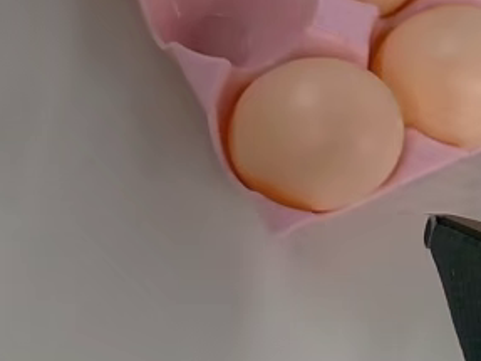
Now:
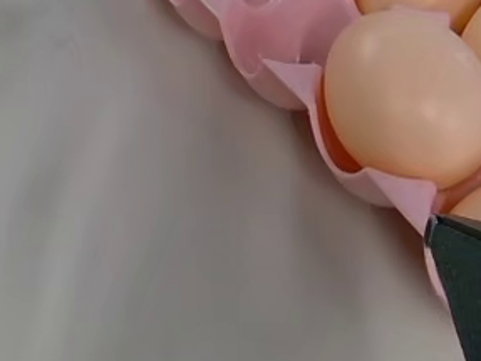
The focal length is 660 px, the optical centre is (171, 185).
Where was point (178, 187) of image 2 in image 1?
[25, 41]
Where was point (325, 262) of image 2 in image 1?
[148, 124]
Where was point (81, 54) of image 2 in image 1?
out of view
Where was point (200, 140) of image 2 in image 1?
out of view
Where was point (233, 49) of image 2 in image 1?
out of view
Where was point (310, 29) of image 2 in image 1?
out of view
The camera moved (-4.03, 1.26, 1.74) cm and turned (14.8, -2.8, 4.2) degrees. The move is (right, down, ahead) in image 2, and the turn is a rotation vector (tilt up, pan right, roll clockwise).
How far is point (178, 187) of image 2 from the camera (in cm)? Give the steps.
Match in image 1: (25, 41)
Lens distortion: small
Without the rotation = (25, 41) rotated by (-14.8, 2.8, -4.2) degrees = (58, 224)
Shift in x = 58 - 178 = -120 px
Pixels from centre = 58 - 171 = -113 px
Depth = (focal length × move right - pixels from centre × move ahead) / shift = (660 × (-4.03) - (-113) × 1.74) / (-120) = (-2659.8 - (-196.62)) / (-120) = -2463.18 / (-120) = 20.5 cm
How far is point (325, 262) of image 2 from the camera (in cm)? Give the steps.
Match in image 1: (148, 124)
Lens distortion: small
Without the rotation = (148, 124) rotated by (-14.8, 2.8, -4.2) degrees = (182, 296)
Shift in x = 182 - 325 = -143 px
Pixels from centre = 182 - 171 = 11 px
Depth = (focal length × move right - pixels from centre × move ahead) / shift = (660 × (-4.03) - 11 × 1.74) / (-143) = (-2659.8 - 19.14) / (-143) = -2678.94 / (-143) = 18.7 cm
